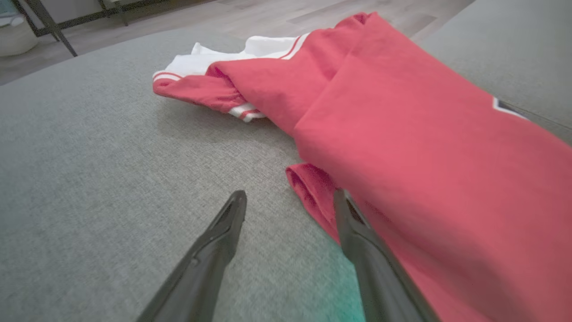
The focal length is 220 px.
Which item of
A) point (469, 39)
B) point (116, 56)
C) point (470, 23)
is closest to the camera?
point (116, 56)

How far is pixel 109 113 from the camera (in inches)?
8.46

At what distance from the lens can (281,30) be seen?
141.3 centimetres

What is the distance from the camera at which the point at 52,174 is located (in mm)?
167

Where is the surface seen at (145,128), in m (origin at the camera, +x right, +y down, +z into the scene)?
(-0.124, -0.045, 0.192)

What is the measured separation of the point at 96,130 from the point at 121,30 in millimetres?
1861

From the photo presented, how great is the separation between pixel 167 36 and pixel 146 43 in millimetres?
32

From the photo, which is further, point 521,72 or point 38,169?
point 521,72

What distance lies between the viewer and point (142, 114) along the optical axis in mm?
209

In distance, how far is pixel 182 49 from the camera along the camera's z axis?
0.298 meters

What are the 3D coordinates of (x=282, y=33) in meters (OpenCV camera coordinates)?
(-0.024, -0.913, 1.368)

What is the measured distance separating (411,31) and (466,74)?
4.885 feet

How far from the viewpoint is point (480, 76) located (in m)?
0.318

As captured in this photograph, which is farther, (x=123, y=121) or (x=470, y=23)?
(x=470, y=23)

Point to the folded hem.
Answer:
(309, 183)

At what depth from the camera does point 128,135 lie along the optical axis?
18.9cm

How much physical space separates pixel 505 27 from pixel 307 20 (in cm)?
140.1

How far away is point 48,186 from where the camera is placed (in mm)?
159
